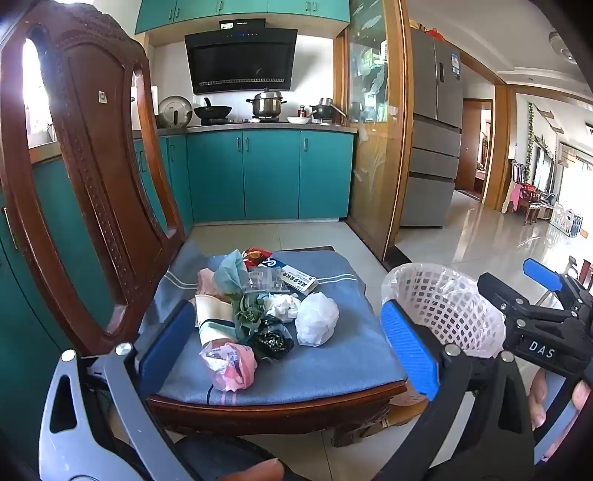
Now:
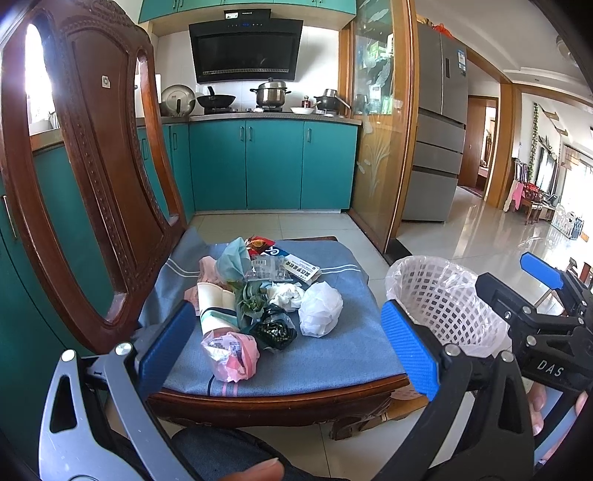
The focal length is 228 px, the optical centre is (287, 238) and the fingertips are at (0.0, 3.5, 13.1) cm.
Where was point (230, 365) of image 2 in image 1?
[228, 375]
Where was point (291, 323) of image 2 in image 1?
[288, 334]
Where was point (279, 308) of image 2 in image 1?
[276, 319]
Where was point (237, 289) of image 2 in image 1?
[234, 301]
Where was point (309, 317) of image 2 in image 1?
[306, 327]
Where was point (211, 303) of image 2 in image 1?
[209, 315]
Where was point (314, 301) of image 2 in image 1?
[310, 311]
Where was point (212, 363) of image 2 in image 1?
[210, 373]
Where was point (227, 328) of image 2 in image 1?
[224, 338]
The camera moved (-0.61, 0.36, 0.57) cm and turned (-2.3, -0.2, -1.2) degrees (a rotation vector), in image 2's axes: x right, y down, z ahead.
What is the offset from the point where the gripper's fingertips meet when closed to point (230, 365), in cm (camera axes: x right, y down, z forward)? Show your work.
Match in image 1: (228, 375)
Lens distortion: too large to triangulate
Depth by eye ≈ 22.0 cm
Right of the camera ≈ -6.3 cm
Down from the camera ≈ 14.1 cm
Offset = (right, down, depth) − fingertips = (-6.3, 14.1, 22.0) − (0.0, 3.5, 13.1) = (-6.3, 10.6, 8.9) cm
Would closing now pinch that exact spot? no
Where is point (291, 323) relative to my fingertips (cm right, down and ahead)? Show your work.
Match in image 1: (288, 334)
Lens distortion: small
Without the rotation = (288, 334) rotated by (2.3, 0.2, 1.2) degrees = (287, 323)
Shift in x = 287 − 291 = -4 px, too small to triangulate
Depth by eye ≈ 31.7 cm
Right of the camera ≈ 0.7 cm
Down from the camera ≈ 12.5 cm
Offset = (right, down, depth) − fingertips = (0.7, 12.5, 31.7) − (0.0, 3.5, 13.1) = (0.7, 9.0, 18.6) cm
Would closing now pinch that exact spot? no
